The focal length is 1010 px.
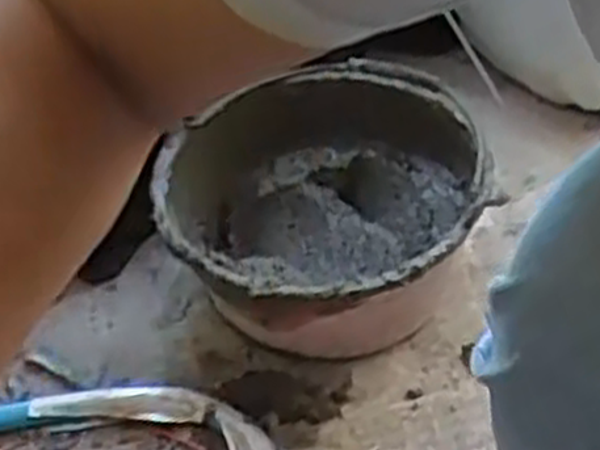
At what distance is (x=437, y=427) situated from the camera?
812 mm

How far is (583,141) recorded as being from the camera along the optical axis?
109.0 centimetres

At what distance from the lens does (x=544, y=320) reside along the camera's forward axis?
11.89 inches

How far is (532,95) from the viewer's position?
1.098 metres

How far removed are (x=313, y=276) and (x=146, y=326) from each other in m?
0.160

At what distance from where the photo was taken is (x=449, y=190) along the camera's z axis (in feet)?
3.020

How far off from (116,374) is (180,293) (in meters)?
0.094

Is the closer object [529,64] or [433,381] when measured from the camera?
[433,381]

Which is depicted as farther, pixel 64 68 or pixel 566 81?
pixel 566 81

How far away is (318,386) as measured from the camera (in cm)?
85.6

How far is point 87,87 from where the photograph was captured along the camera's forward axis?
34.8 cm

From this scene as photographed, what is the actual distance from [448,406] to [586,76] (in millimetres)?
419

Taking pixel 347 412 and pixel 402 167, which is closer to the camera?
pixel 347 412

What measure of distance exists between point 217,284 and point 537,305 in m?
0.511

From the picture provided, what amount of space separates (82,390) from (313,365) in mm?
196

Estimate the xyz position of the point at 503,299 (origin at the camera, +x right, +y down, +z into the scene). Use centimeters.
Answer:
(6.5, 2.4, 32.1)

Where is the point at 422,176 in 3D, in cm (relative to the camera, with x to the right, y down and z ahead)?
(11.6, -4.6, 94.8)

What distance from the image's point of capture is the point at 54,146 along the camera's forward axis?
0.338 metres

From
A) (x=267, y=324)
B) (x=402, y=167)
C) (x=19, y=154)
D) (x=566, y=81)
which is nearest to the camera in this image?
(x=19, y=154)

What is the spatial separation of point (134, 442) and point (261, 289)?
185 mm

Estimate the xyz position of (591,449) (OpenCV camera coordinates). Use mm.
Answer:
(86, 66, 297)

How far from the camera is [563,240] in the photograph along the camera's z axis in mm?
307

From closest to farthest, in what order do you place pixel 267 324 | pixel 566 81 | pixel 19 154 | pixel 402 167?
pixel 19 154
pixel 267 324
pixel 402 167
pixel 566 81
